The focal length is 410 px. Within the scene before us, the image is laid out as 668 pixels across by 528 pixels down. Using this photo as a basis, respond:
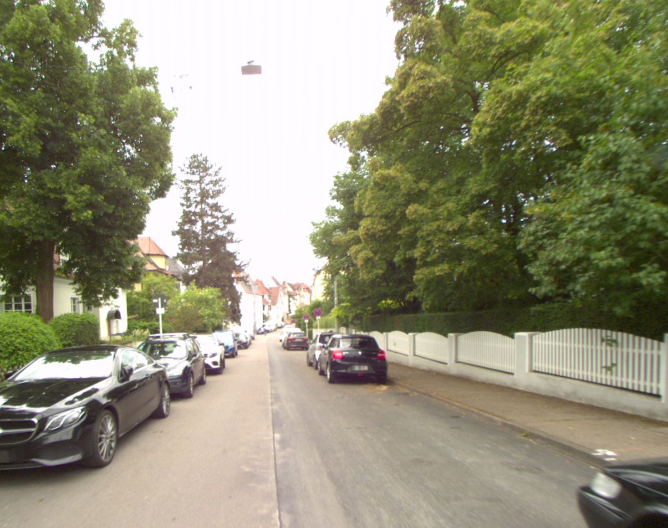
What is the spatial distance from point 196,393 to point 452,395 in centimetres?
667

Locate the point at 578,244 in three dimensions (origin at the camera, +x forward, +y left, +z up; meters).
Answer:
(6.59, -3.28, 0.18)

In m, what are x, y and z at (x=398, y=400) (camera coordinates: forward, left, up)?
(10.19, -1.51, -3.35)

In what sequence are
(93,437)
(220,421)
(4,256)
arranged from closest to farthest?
1. (93,437)
2. (220,421)
3. (4,256)

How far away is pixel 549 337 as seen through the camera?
983 centimetres

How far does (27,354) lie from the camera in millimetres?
9418

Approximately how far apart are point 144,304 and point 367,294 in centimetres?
2327

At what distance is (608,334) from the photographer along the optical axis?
821 cm

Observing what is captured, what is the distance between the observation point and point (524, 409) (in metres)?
8.30

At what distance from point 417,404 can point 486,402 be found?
4.47 ft

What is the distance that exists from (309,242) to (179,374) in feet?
45.9

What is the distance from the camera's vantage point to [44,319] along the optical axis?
16.7 meters

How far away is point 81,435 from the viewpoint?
3.89m

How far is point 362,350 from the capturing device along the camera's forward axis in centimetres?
1325

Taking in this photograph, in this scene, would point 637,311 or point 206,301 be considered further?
point 206,301

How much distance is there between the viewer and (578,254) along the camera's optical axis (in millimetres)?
6717

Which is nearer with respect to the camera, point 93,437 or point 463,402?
point 93,437

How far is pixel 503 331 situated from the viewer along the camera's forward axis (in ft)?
37.6

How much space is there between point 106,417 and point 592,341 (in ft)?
27.0

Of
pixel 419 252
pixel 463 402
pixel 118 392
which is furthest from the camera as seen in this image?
pixel 419 252

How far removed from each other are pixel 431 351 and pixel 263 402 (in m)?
7.60

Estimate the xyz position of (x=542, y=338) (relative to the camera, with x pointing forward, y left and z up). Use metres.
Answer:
(9.81, -4.39, -1.71)

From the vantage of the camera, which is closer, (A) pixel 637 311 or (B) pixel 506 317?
(A) pixel 637 311
